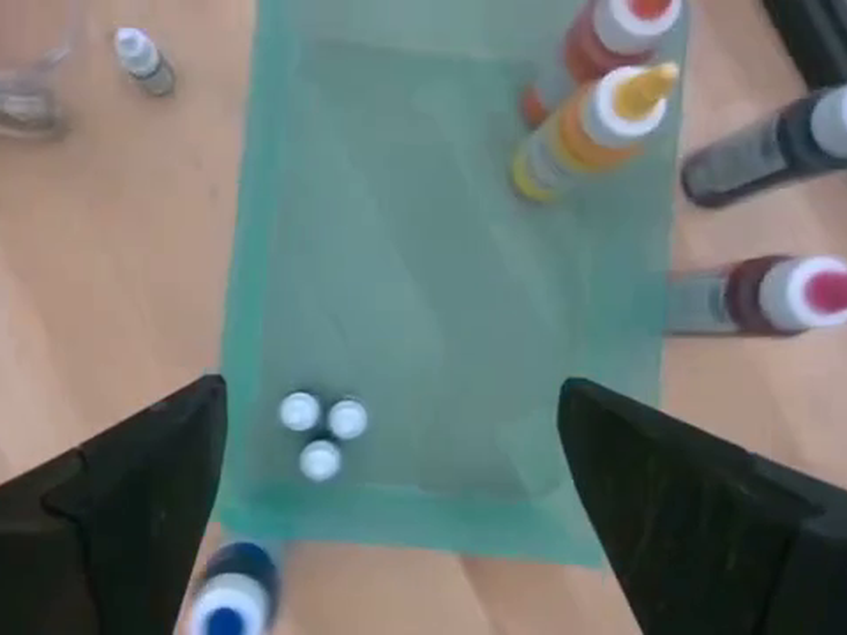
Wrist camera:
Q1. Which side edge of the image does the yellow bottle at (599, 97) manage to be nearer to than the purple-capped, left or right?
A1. left

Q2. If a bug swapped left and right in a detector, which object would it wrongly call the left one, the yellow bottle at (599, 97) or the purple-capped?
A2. the purple-capped

